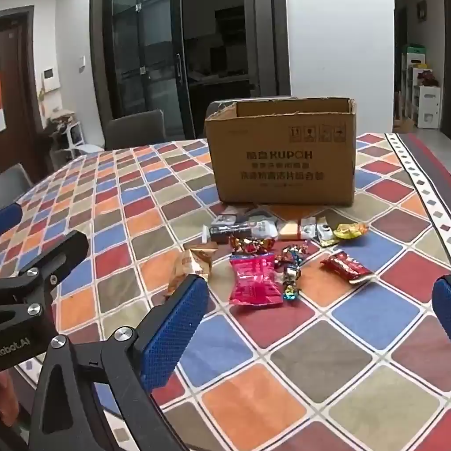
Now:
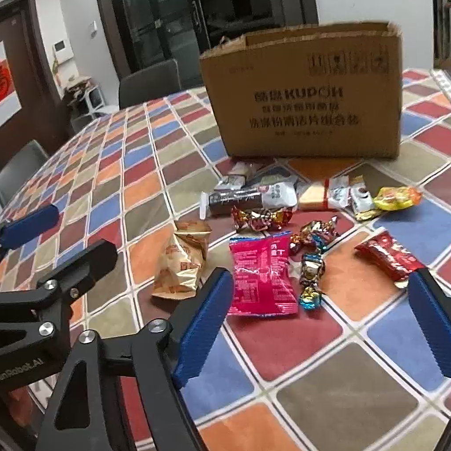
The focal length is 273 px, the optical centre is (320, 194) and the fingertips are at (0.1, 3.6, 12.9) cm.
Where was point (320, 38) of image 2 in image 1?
[299, 114]
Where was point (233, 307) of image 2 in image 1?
[236, 300]
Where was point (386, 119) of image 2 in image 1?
[343, 176]
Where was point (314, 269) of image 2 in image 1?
[293, 274]
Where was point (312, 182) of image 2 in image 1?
[288, 221]
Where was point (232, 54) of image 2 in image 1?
[231, 120]
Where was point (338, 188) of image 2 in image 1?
[308, 225]
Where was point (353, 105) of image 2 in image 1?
[319, 165]
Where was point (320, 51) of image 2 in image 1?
[298, 124]
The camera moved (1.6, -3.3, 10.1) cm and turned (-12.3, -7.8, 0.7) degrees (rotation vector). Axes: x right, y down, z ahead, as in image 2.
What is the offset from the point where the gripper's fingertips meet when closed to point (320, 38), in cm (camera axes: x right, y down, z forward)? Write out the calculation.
Same point in image 1: (299, 114)
Lens distortion: too large to triangulate
Estimated depth ~ 23.6 cm
Right of the camera ~ 0.0 cm
Down from the camera ~ -15.3 cm
From the fingertips = (right, down, depth) - fingertips = (0.0, -15.3, 23.6) - (0.1, 3.6, 12.9) = (-0.1, -18.9, 10.7) cm
Between the fingers? no
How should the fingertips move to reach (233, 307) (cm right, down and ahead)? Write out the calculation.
Same point in image 1: (236, 300)
Lens distortion: significant, but it mostly cancels in the depth
With the camera's turn undone = (236, 300) rotated by (12.3, 7.8, -0.7) degrees = (280, 235)
Disparity in y = 235 - 307 = -72 px
Pixels from centre = 235 - 194 = 41 px
Depth = (focal length * move down - pixels from centre * move ahead) / disparity = (273 * (-3.3) - 41 * 10.1) / (-72) = (-900.9 - 414.1) / (-72) = -1315 / (-72) = 18.3 cm
Right of the camera ~ -6.5 cm
Down from the camera ~ 8.4 cm
From the fingertips = (right, down, depth) - fingertips = (-6.5, 8.4, 18.3) - (0.1, 3.6, 12.9) = (-6.6, 4.8, 5.4) cm
Between the fingers? no
